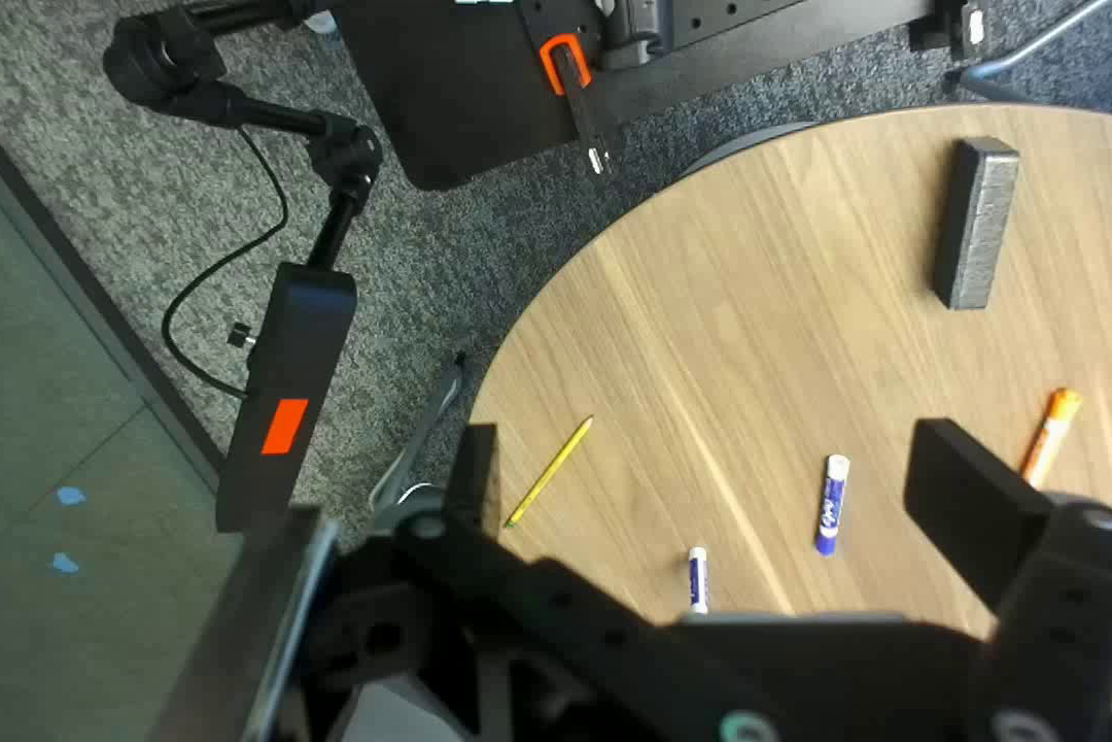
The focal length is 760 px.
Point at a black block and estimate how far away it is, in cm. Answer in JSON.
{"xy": [978, 228], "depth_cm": 60.0}
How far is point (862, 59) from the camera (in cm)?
126.1
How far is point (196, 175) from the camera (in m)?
1.512
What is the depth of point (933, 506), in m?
0.153
